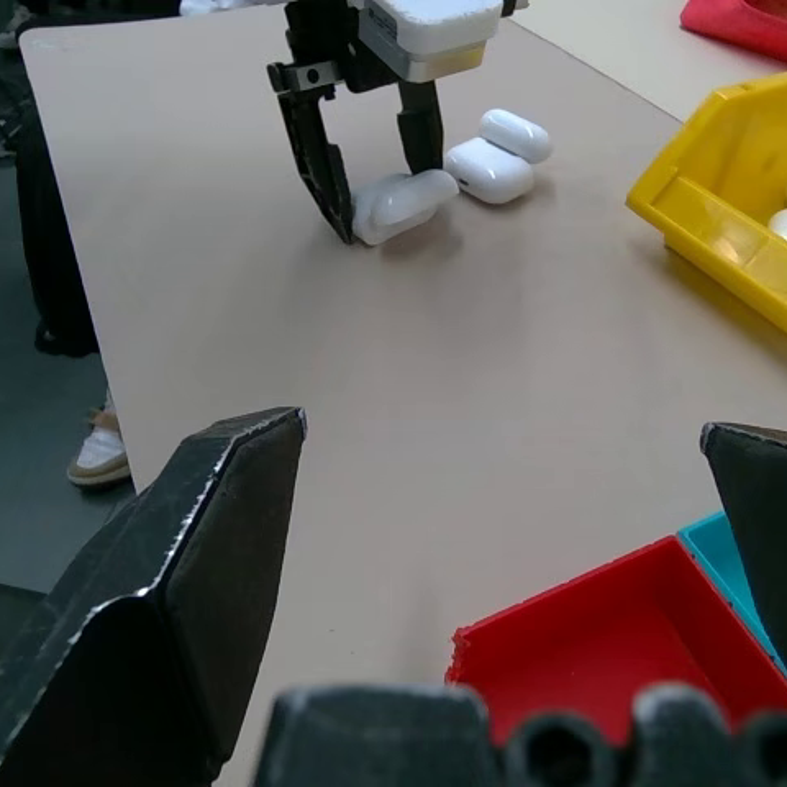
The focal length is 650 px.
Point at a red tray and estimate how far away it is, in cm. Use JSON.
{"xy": [641, 622], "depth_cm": 19.4}
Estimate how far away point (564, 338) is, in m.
0.296
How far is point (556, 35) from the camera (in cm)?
53.8
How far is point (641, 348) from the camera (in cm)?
29.3
